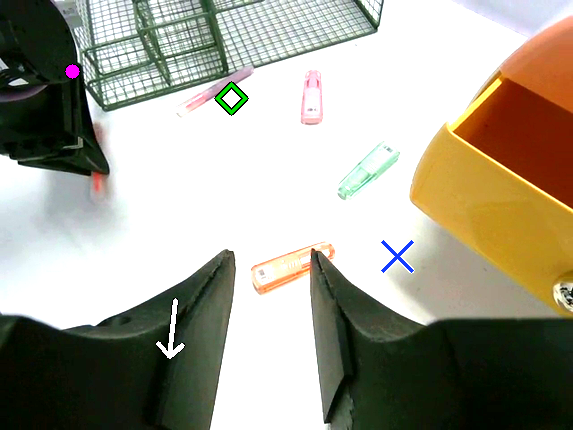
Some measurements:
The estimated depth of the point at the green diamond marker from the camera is 45.8cm.
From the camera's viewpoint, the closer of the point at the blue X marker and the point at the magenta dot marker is the point at the magenta dot marker.
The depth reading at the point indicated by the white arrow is 6.7cm.
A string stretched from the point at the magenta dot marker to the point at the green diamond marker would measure 22.9cm.
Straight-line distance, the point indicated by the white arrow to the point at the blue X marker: 31.0cm.
